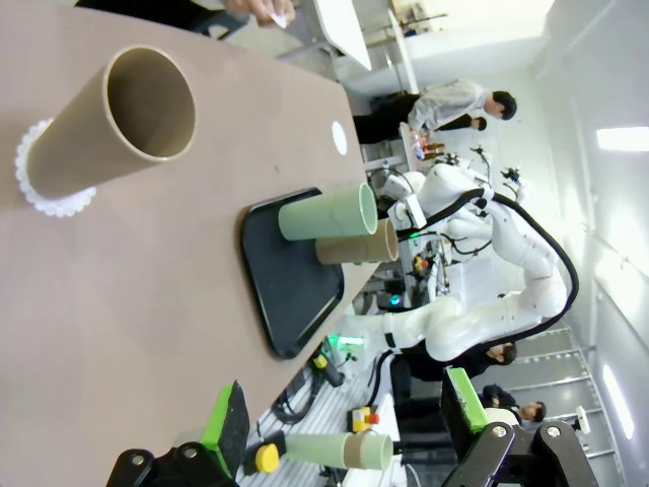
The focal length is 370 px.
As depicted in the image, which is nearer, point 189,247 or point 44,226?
point 44,226

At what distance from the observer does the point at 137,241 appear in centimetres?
37.1

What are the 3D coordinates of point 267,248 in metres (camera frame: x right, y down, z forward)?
(-0.093, -0.002, 0.604)

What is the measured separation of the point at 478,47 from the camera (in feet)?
10.67

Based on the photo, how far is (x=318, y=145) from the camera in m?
0.87

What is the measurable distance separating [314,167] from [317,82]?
0.905 ft

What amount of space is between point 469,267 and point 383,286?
30.39 inches

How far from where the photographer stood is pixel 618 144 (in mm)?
2503

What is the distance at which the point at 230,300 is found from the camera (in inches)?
19.95

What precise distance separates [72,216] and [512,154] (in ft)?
16.91

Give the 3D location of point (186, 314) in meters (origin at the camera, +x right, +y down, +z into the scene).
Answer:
(-0.168, 0.078, 0.425)

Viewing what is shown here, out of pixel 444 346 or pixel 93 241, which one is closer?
pixel 93 241

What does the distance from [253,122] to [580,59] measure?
3917 millimetres

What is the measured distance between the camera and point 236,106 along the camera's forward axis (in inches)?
22.62

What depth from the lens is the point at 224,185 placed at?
1.723 ft

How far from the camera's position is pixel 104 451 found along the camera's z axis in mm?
280

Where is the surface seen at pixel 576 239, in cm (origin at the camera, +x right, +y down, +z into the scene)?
(317.3, -12.1, 388.5)

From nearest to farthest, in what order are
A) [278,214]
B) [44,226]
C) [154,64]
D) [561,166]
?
[154,64]
[44,226]
[278,214]
[561,166]

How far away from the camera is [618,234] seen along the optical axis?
2.82 m

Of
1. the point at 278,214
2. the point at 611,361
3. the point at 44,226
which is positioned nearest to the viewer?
the point at 44,226

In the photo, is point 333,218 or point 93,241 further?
point 333,218

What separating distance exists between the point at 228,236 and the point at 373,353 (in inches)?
29.85

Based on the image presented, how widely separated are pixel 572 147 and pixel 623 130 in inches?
48.60
